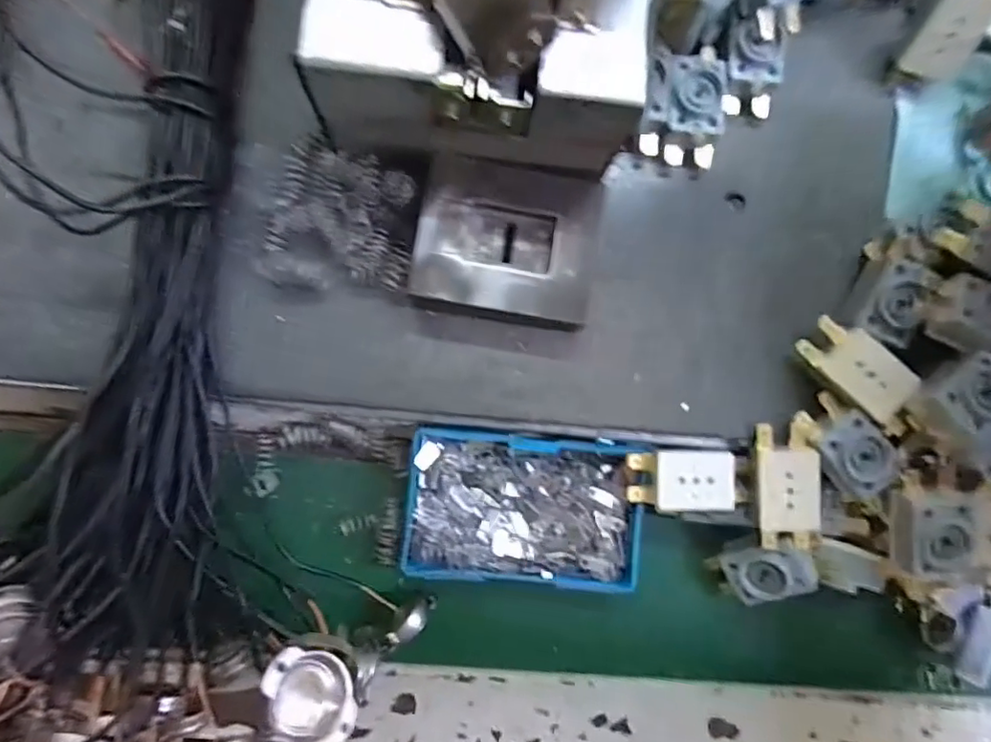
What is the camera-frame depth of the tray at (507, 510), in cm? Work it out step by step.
Edge pixels: (405, 500), (642, 522)
True size across the line of sight ≈ 11.9 cm
Size in pixels = √((642 − 405)² + (522 − 500)²) = 238 px
Focal length ≈ 590 px
Distance = focal length × true size ÷ size in pixels = 590 × 11.9 ÷ 238 = 29.5 cm
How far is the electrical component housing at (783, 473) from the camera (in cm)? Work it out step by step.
Edge pixels: (795, 417), (801, 549)
True size across the line of sight ≈ 6.3 cm
Size in pixels = √((801 − 795)² + (549 − 417)²) = 132 px
Distance = focal length × true size ÷ size in pixels = 590 × 6.3 ÷ 132 = 28.2 cm
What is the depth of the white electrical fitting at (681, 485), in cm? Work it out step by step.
Edge pixels: (626, 488), (736, 486)
True size across the line of sight ≈ 5.2 cm
Size in pixels = √((736 − 626)² + (488 − 486)²) = 110 px
Distance = focal length × true size ÷ size in pixels = 590 × 5.2 ÷ 110 = 27.9 cm
